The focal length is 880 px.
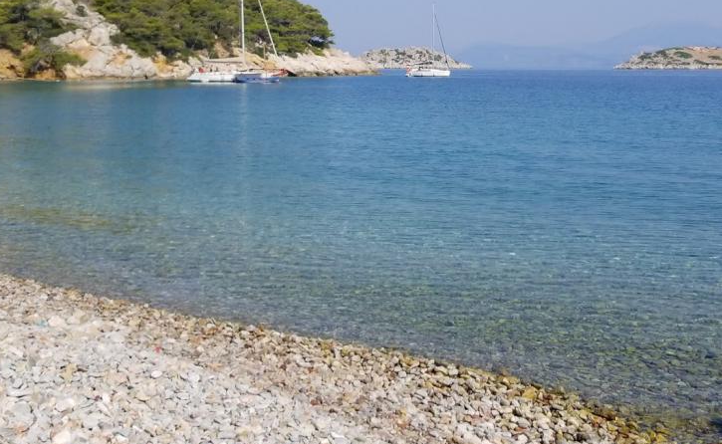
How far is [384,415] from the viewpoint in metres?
8.45

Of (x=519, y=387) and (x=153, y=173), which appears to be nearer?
(x=519, y=387)

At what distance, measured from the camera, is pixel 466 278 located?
14.5 metres

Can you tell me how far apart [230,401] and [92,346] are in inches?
87.2

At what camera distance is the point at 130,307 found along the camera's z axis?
12.6 m

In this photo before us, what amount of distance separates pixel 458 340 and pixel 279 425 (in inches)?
168

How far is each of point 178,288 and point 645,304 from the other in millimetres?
7148

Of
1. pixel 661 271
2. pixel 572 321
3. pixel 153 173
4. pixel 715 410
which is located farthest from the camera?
pixel 153 173

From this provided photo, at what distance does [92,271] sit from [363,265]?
4608 mm

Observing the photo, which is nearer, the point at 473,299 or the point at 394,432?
the point at 394,432

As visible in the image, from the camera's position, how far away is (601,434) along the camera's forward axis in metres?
8.32

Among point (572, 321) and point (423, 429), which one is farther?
point (572, 321)

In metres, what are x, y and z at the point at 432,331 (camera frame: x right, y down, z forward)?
(0.96, 1.45, 11.82)

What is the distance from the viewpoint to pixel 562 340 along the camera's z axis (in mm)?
11312

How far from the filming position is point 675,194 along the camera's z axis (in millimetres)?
23661

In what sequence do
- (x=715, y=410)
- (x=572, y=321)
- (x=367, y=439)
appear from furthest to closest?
(x=572, y=321)
(x=715, y=410)
(x=367, y=439)

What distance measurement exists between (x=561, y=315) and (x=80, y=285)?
7494 mm

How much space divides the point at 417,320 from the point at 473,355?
5.21 ft

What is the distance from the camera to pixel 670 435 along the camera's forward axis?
8.48 m

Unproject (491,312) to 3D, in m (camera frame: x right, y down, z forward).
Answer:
(1.87, 1.29, 12.64)

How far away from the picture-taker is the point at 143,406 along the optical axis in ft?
25.1

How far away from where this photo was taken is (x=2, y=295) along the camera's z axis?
42.0 feet

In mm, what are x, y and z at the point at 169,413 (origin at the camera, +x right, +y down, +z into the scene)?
(-1617, 1623, 7573)
